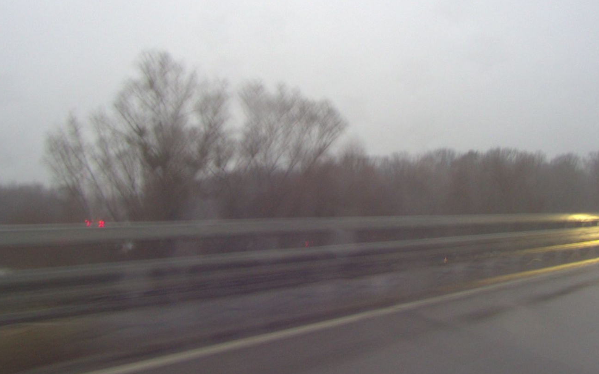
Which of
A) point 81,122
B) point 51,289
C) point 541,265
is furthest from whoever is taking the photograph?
point 81,122

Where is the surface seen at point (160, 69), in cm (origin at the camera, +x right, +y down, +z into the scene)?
(-54, -44, 178)

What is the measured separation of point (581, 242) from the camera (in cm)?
1399

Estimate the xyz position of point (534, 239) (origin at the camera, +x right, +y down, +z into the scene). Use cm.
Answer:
(558, 120, 1106)

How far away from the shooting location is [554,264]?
432 inches

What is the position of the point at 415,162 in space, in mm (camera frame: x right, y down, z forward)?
(9441, -1926, 37926)

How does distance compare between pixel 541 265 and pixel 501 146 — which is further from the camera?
pixel 501 146

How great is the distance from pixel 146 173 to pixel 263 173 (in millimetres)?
11360

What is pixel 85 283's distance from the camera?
3734cm

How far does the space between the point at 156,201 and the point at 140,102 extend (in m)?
9.49

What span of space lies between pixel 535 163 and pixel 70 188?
163 feet

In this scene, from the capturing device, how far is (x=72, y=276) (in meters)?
36.7

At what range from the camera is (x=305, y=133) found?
47.4 metres

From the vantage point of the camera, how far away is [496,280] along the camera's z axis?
899cm

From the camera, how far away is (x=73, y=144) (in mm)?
46390

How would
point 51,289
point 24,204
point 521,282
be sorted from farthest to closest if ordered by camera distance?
point 24,204 > point 51,289 > point 521,282

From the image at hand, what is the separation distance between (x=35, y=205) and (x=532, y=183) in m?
41.8

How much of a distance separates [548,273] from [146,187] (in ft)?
120

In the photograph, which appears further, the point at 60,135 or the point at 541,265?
the point at 60,135

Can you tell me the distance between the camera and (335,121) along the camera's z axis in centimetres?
4003

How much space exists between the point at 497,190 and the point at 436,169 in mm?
6020

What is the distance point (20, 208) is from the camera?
41.9m

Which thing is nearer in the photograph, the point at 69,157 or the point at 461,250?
the point at 461,250
